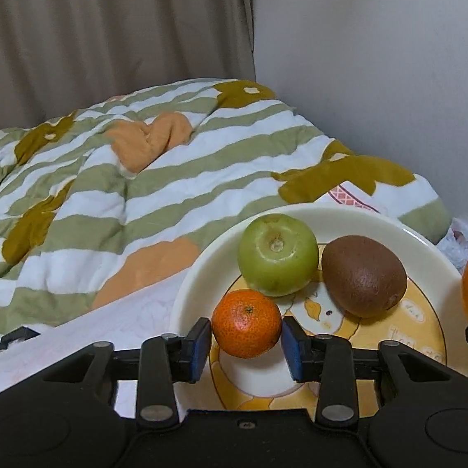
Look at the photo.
### I'm wondering whether the green apple is less wide than 9 cm.
yes

### For this image, determine the depth of the brown kiwi.
17.6 cm

